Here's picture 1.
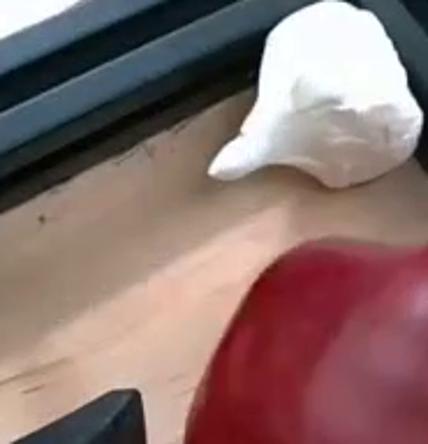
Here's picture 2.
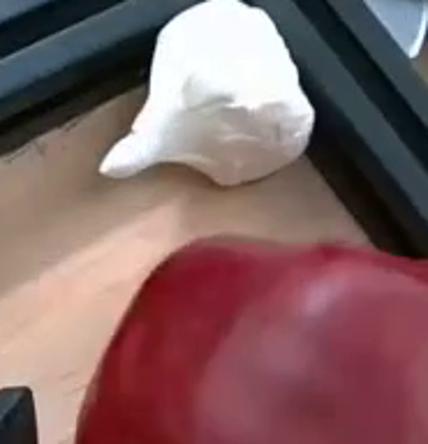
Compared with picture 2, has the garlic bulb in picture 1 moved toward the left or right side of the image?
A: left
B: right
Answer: B
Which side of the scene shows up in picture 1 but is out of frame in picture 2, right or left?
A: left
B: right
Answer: A
